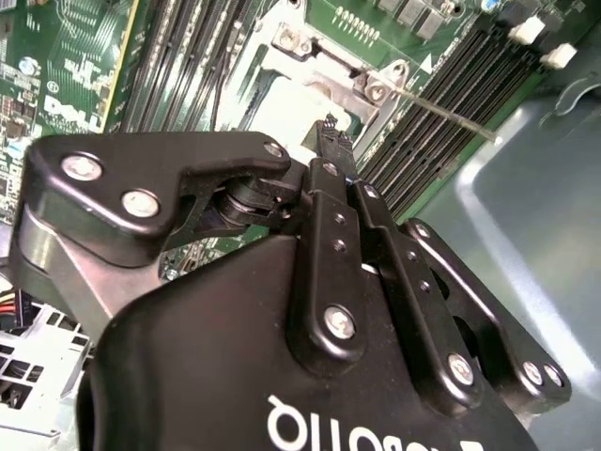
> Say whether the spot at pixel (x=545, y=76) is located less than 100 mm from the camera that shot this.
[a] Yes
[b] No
b
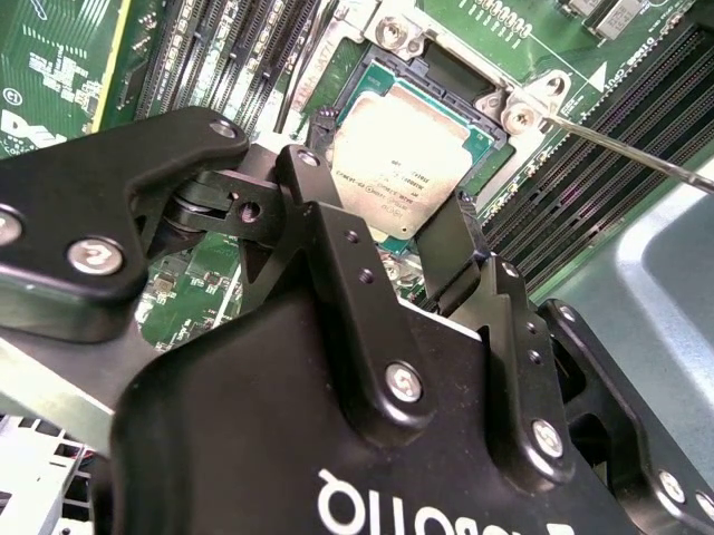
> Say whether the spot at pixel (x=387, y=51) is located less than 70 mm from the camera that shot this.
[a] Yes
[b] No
b
